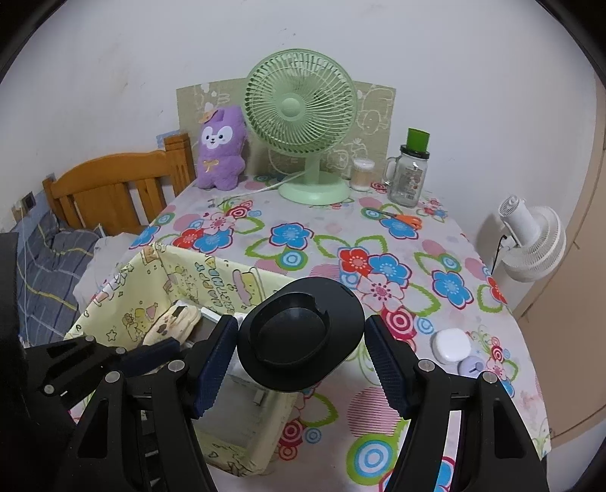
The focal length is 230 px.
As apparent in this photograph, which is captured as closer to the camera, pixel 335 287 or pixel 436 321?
pixel 335 287

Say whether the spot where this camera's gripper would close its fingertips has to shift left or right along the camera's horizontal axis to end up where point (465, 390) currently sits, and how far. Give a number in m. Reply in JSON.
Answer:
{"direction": "right", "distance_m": 0.061}

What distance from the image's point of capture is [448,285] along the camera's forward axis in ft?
1.058

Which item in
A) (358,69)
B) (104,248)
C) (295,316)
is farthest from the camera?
(104,248)

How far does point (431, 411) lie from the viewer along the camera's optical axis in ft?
0.170

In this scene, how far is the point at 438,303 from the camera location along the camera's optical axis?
0.967 feet

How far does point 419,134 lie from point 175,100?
65.6 cm

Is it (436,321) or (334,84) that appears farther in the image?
(334,84)

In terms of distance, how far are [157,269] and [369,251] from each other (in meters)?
0.318

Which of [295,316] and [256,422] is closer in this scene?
[295,316]

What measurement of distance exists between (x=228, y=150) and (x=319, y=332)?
52.9 centimetres

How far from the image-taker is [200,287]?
23.3 cm

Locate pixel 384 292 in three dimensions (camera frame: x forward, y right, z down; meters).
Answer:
(0.313, 0.118, 0.047)

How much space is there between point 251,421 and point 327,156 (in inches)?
24.40

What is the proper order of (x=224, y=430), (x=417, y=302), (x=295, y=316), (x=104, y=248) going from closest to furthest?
(x=295, y=316), (x=224, y=430), (x=417, y=302), (x=104, y=248)

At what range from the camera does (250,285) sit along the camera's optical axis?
8.14 inches

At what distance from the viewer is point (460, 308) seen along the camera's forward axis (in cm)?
28.6

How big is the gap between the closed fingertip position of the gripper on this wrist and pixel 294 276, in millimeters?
204

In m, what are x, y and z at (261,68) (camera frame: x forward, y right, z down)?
(0.309, -0.070, -0.341)

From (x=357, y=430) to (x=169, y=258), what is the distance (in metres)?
0.263

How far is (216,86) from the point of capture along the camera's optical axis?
0.469 m

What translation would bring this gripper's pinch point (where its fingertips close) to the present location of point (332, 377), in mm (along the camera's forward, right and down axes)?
(92, 32, 88)

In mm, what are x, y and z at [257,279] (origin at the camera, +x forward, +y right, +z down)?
(201, -38, 17)

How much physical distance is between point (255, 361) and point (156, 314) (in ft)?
0.679

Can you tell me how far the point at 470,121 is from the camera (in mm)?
455

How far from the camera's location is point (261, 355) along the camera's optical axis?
0.336ft

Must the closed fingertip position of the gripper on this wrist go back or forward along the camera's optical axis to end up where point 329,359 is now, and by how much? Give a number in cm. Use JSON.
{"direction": "back", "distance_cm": 2.5}
